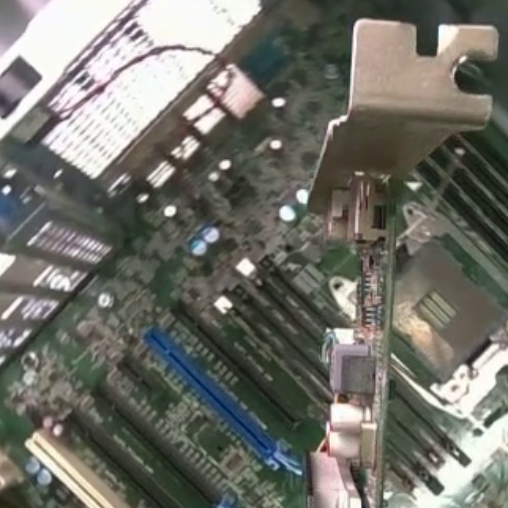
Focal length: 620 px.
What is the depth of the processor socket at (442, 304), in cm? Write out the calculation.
Actual span ≈ 4.5 cm
Edges: (407, 339), (468, 279)
Apparent span = √((468 − 407)² + (339 − 279)²) = 86 px
Depth = focal length × actual span ÷ apparent span = 620 × 4.5 ÷ 86 = 32.4 cm
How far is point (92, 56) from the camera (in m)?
0.194
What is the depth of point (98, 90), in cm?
22.5
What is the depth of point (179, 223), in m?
0.330
